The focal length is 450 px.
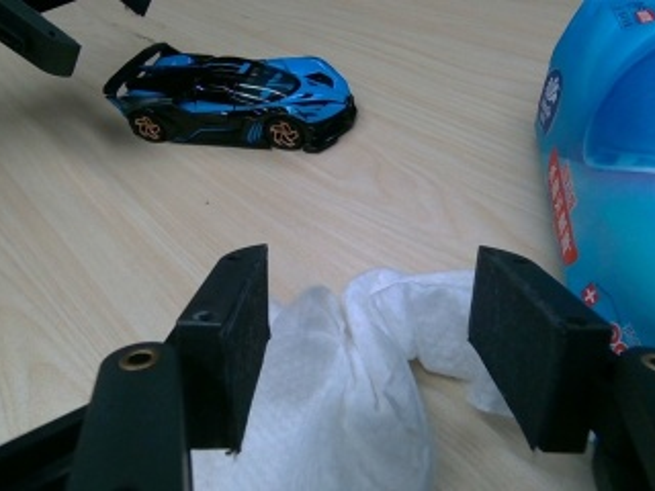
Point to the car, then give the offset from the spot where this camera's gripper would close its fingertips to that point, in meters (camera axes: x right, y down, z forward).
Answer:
[232, 97], offset (-0.065, -0.094, 0.148)

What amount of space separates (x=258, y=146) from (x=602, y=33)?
0.176 metres

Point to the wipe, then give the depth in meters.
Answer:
[344, 399], 0.151 meters

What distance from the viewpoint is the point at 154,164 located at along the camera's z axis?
0.264m

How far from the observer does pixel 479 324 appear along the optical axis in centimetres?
9.8

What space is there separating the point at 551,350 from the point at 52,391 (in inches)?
6.98

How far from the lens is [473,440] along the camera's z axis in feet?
0.467

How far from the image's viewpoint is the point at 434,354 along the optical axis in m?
0.156

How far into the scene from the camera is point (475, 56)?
310mm

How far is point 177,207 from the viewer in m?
0.236

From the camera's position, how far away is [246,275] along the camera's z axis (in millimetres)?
88

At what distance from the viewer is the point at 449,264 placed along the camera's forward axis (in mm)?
189

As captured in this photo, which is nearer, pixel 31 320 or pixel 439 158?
pixel 31 320

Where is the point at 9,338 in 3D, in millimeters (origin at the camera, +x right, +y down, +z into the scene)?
(-136, 40, 189)

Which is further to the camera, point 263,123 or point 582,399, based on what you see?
point 263,123

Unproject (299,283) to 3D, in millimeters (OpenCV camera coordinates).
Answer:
(-12, 16, 192)

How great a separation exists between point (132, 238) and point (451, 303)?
159 millimetres

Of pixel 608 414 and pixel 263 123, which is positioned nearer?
pixel 608 414
